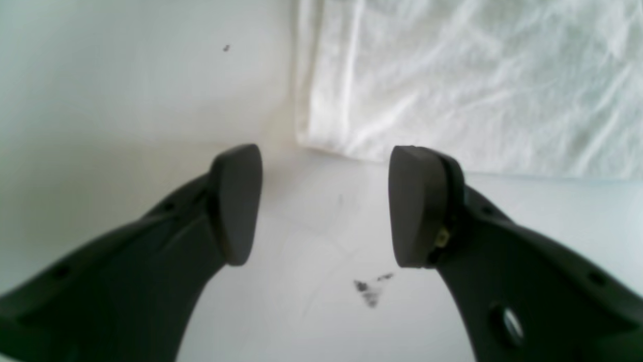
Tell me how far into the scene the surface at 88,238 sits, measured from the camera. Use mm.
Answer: approx. 117 mm
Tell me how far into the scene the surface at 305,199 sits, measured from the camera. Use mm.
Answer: approx. 125 mm
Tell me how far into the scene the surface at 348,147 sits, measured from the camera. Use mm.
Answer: approx. 125 mm
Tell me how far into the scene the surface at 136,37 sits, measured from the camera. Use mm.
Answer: approx. 120 mm
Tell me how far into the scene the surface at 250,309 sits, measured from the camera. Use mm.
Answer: approx. 123 mm
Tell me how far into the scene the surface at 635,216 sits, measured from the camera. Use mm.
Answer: approx. 146 mm
